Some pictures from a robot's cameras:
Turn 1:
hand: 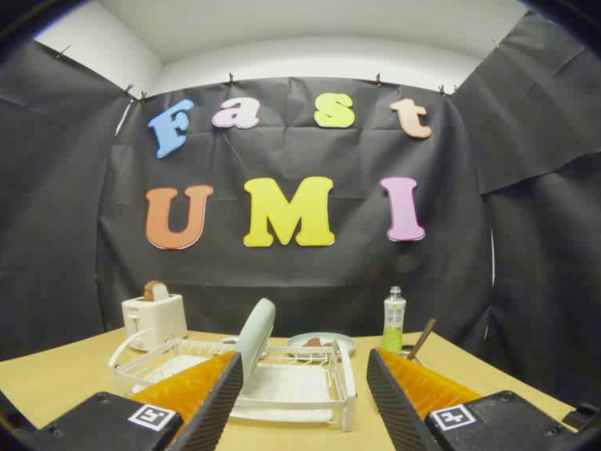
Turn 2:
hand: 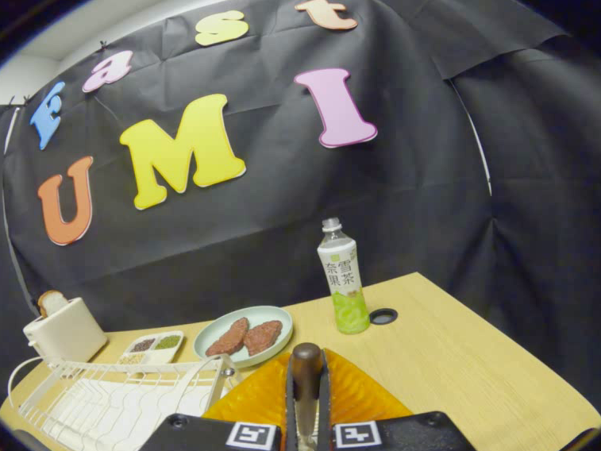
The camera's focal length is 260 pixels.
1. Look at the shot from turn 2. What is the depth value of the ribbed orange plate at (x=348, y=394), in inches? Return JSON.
{"estimate_in": 3.3}
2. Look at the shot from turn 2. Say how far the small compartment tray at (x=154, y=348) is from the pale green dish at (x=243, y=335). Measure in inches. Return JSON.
{"estimate_in": 9.3}
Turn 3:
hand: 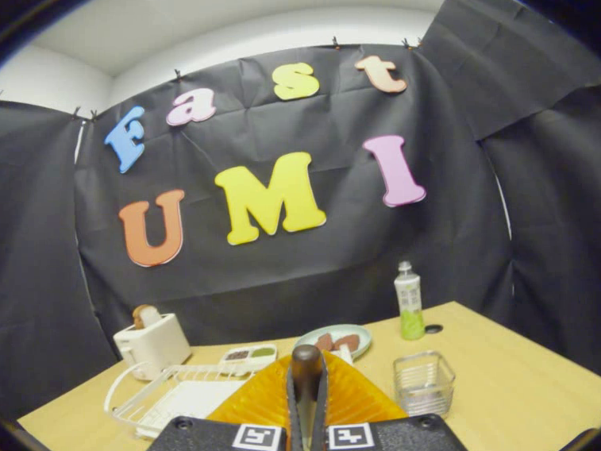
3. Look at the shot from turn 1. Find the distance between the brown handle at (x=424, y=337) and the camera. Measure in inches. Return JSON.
{"estimate_in": 15.0}
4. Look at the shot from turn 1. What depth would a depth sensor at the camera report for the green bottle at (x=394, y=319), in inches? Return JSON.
{"estimate_in": 24.4}
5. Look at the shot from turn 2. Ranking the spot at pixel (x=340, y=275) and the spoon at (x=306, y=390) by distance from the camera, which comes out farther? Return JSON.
{"estimate": "spot at pixel (x=340, y=275)"}
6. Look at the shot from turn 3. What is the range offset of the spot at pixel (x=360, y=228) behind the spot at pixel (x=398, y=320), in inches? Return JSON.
{"estimate_in": 7.3}
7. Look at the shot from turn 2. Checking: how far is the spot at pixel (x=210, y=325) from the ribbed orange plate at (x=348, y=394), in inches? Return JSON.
{"estimate_in": 19.7}
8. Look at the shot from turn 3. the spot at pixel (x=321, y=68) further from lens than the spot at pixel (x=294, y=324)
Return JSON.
{"estimate": true}
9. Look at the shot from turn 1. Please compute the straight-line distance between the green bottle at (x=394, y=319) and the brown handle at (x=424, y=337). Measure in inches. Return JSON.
{"estimate_in": 9.8}
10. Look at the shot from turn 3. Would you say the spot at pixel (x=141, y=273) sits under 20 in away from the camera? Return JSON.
{"estimate": false}
